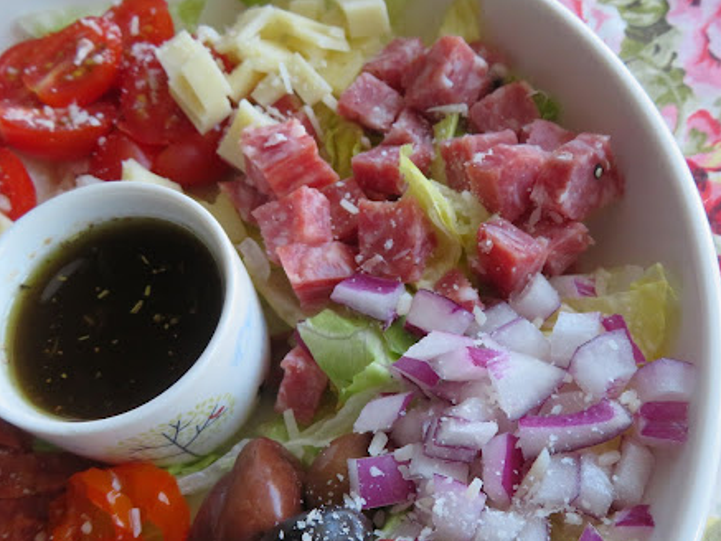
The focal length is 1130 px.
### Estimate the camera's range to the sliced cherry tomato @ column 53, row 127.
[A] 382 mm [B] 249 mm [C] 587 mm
[B] 249 mm

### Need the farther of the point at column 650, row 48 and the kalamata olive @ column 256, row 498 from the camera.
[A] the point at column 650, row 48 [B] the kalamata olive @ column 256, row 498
[A] the point at column 650, row 48

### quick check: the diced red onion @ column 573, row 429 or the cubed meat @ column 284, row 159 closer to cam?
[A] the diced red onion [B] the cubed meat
[A] the diced red onion

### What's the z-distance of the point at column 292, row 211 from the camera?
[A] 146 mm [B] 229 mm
[B] 229 mm

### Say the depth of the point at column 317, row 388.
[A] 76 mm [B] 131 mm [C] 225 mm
[C] 225 mm

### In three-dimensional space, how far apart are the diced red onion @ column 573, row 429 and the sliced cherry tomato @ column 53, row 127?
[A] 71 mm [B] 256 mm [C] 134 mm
[C] 134 mm

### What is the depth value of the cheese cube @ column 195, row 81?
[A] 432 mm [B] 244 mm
[B] 244 mm

